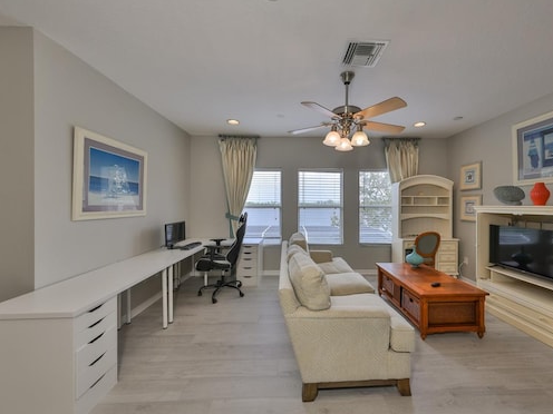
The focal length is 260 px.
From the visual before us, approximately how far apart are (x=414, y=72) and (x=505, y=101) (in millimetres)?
1618

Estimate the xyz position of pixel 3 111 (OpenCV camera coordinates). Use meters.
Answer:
(-1.92, -0.68, 2.07)

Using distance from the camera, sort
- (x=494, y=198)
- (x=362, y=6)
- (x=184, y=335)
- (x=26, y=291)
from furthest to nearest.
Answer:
(x=494, y=198) → (x=184, y=335) → (x=26, y=291) → (x=362, y=6)

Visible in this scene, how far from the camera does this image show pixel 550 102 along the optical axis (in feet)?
8.72

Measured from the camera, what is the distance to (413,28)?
1.76 metres

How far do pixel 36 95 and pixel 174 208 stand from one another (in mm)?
2457

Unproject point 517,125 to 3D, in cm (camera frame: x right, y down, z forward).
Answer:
(313, -106, 305)

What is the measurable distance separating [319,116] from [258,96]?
0.98 meters

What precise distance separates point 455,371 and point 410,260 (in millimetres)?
1451

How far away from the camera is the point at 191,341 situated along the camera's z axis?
267cm

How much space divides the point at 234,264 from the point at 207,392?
7.02 feet

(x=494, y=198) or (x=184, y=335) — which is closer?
(x=184, y=335)

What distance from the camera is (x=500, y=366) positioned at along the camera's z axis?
6.51 ft

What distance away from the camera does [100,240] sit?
2.74 metres

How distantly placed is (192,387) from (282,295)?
0.99 metres

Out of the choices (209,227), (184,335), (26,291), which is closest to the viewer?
(26,291)

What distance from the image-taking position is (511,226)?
9.57ft

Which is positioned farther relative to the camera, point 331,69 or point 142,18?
point 331,69

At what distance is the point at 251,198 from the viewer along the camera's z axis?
5039 millimetres

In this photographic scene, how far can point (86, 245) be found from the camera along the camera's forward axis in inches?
101

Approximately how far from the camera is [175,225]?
406 cm

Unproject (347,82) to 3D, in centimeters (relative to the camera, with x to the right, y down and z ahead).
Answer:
(69, -119, 242)

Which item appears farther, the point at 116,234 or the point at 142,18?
the point at 116,234
